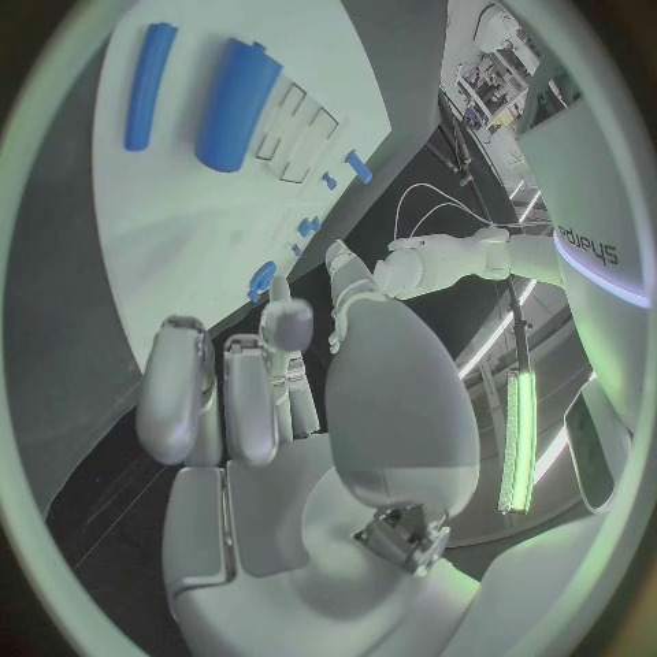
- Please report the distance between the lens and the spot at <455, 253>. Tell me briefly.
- Roughly 34.7 cm from the viewpoint.
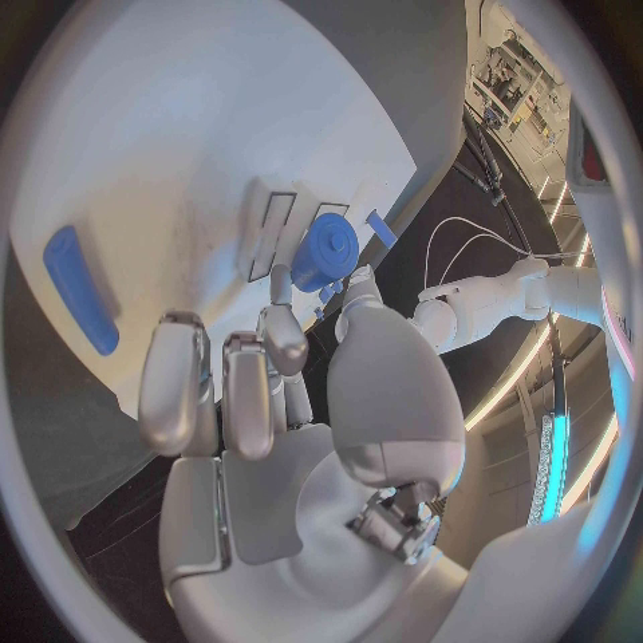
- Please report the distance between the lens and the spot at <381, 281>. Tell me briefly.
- Roughly 73.8 cm from the viewpoint.
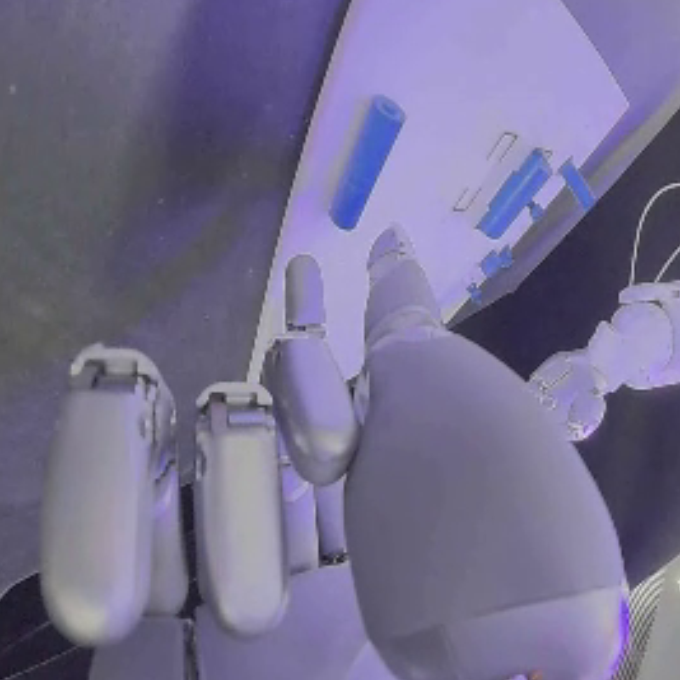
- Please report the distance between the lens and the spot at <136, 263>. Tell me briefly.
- Roughly 11.9 cm from the viewpoint.
